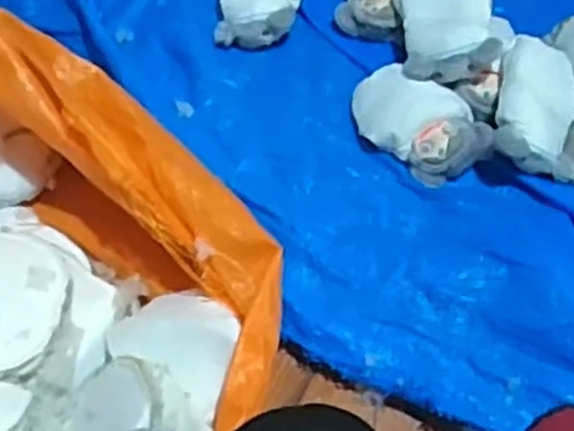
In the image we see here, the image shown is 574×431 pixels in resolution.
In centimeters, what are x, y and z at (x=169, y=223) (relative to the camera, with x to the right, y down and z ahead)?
(-11.3, 0.7, 81.8)

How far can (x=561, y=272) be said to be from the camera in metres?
0.903

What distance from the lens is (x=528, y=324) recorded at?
0.892m

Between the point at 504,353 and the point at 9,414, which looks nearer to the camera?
the point at 9,414

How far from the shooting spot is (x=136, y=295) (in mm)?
916

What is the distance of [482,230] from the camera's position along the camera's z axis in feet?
3.114

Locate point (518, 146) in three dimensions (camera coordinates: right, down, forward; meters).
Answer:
(0.268, -0.080, 0.936)

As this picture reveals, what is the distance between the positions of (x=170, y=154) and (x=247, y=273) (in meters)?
0.152

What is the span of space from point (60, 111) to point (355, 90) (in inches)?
15.00

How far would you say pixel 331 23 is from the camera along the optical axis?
1.119m

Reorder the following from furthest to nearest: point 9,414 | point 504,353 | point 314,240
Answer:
point 314,240 → point 504,353 → point 9,414

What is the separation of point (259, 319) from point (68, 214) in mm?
302

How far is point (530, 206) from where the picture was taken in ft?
3.152

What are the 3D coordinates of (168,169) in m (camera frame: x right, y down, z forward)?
(-0.117, -0.046, 0.832)

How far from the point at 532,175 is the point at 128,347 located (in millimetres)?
506

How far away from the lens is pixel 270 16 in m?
1.088

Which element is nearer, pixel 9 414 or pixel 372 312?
pixel 9 414

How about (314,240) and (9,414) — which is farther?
(314,240)

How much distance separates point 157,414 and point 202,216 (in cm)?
19.1

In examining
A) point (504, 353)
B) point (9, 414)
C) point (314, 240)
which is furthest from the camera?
point (314, 240)

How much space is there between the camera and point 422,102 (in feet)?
3.262

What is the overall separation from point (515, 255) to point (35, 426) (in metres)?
0.531

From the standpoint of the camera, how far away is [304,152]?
3.398ft
